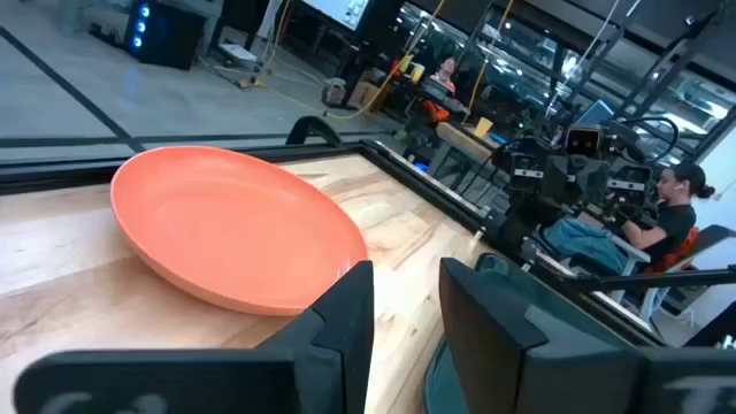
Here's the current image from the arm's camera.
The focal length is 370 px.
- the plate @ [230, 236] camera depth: 0.372 m.
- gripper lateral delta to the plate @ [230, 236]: 0.152 m left.
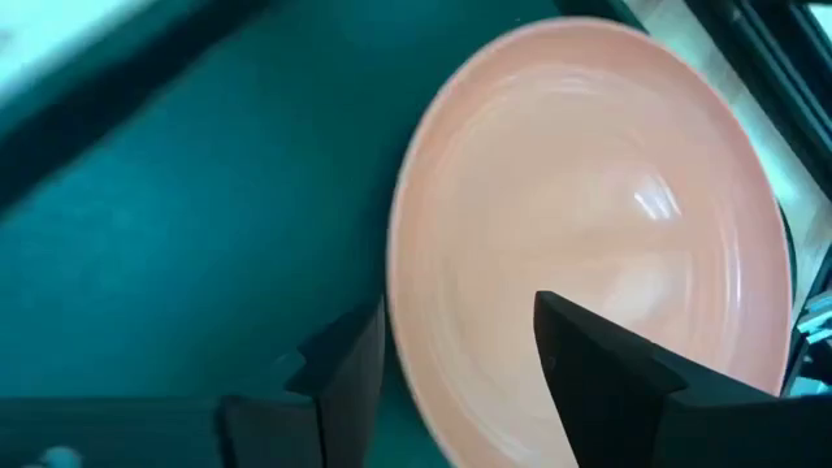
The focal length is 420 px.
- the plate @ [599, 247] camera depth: 0.225 m.
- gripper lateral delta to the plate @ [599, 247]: 0.086 m right.
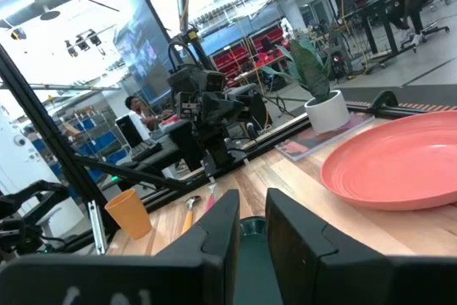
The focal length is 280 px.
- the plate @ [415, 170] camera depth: 0.404 m.
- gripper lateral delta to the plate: 0.267 m right.
